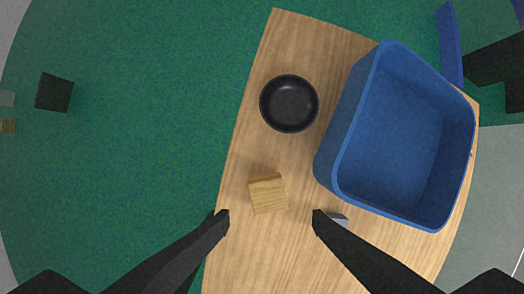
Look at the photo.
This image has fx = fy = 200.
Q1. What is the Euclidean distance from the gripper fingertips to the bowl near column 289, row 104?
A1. 18.9 centimeters

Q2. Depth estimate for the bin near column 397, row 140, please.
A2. 30.0 centimeters

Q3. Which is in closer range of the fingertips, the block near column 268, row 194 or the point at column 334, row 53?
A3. The block near column 268, row 194

